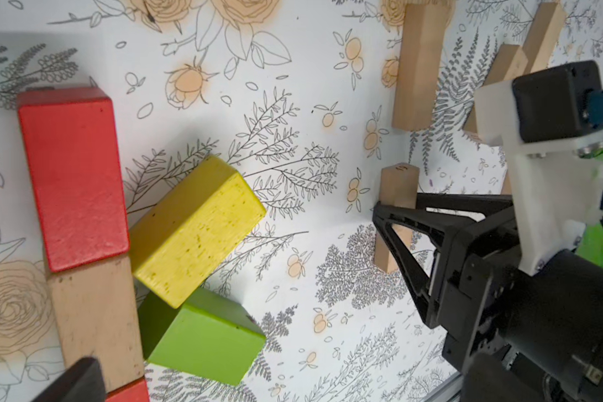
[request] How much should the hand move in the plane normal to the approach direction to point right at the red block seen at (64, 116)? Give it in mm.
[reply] The in-plane displacement from the gripper axis to the red block seen at (64, 116) amounts to 71 millimetres to the left and 44 millimetres up.
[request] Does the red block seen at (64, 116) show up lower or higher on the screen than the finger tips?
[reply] The red block seen at (64, 116) is higher in the photo.
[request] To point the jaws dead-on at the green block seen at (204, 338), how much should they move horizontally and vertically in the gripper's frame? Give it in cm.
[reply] Move 3.6 centimetres to the left and 6.5 centimetres down.
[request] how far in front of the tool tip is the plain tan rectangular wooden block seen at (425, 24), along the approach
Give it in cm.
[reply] 18.0 centimetres more.
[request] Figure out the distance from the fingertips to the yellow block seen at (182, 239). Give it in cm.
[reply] Approximately 7.8 centimetres.
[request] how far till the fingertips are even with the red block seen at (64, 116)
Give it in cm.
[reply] 5.5 centimetres more.
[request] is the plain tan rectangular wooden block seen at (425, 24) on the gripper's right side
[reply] Yes
